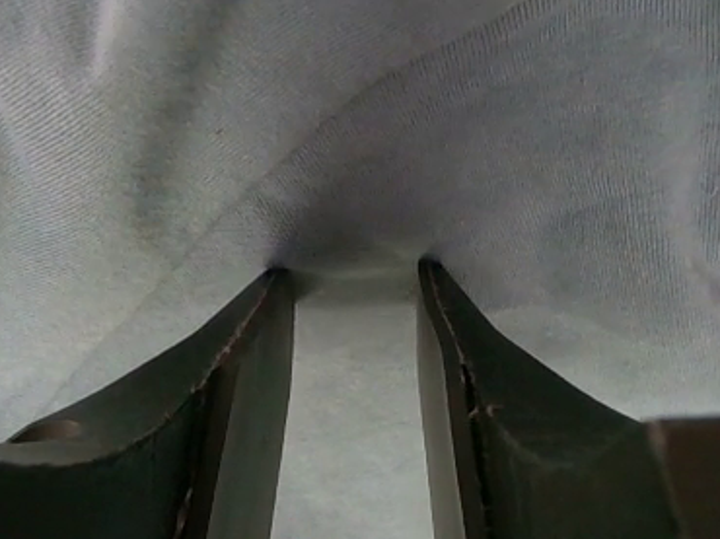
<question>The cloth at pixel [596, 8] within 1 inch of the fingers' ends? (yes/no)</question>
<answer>no</answer>
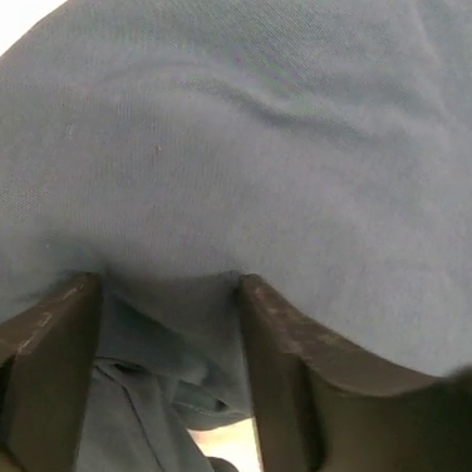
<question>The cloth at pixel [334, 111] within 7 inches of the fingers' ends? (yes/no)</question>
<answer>yes</answer>
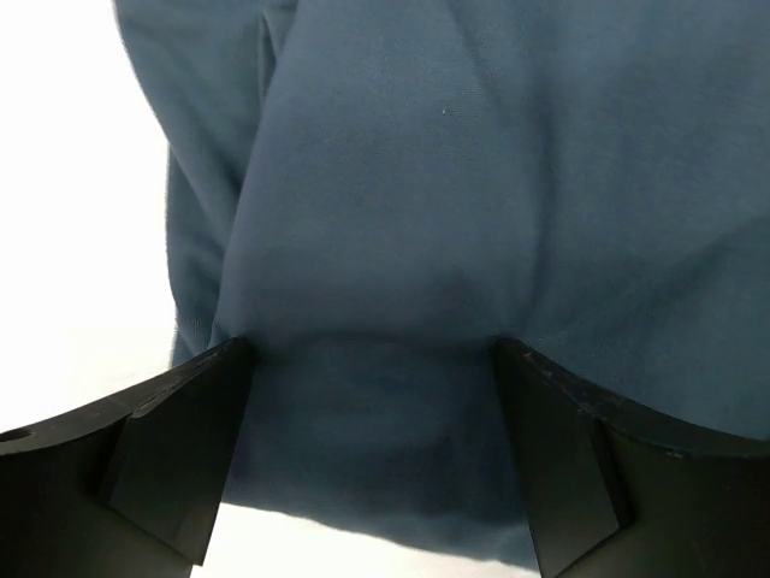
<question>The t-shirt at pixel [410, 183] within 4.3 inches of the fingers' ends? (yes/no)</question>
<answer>yes</answer>
